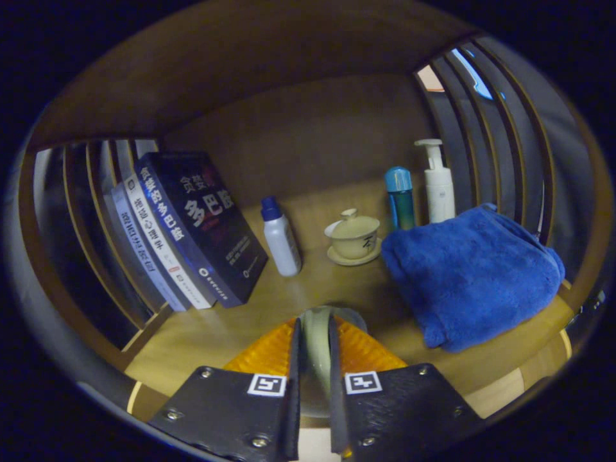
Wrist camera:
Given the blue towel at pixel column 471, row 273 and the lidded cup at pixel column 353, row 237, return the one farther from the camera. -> lidded cup
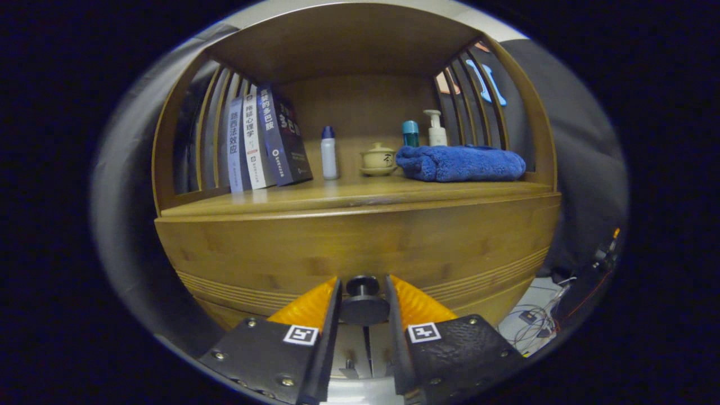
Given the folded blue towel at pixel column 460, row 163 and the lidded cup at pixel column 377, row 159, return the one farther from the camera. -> lidded cup
